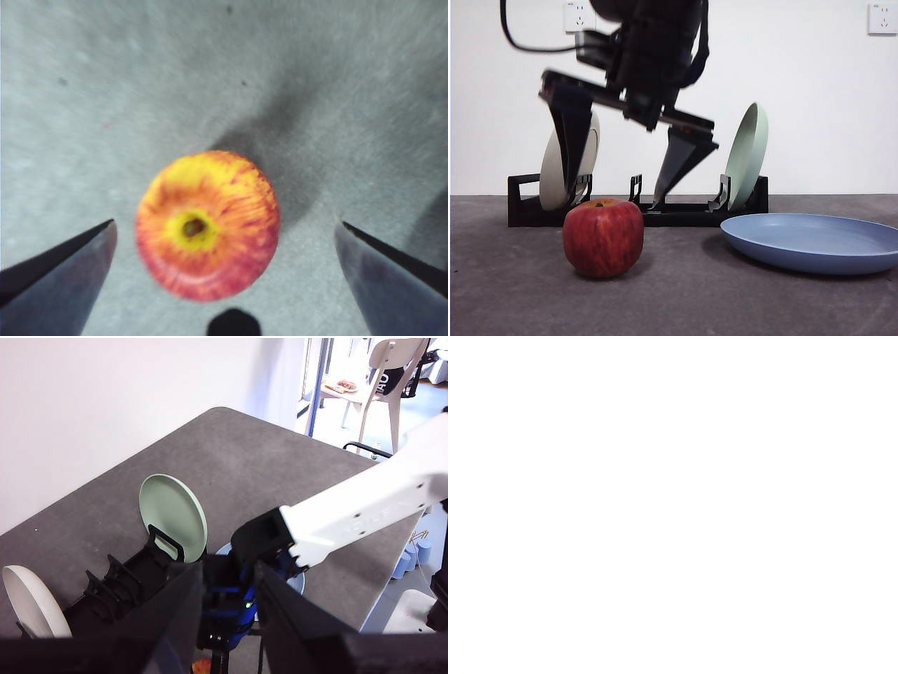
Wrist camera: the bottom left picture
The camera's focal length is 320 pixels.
* **the pale green plate at (x=173, y=514) distance from viewpoint:** 0.698 m.
* **the black plate rack at (x=116, y=584) range from camera:** 0.661 m.
* **the pale green plate at (x=173, y=514) to the black plate rack at (x=116, y=584) straight line:** 0.182 m.
* **farther object (the point at (x=319, y=645) | the point at (x=8, y=529)):** The point at (x=8, y=529).
* **the point at (x=162, y=509) z distance from camera:** 0.713 m.
* **nearer of the point at (x=141, y=455) and the point at (x=375, y=370):** The point at (x=141, y=455).
* **measured distance the point at (x=8, y=529) to the point at (x=162, y=509):** 0.408 m.
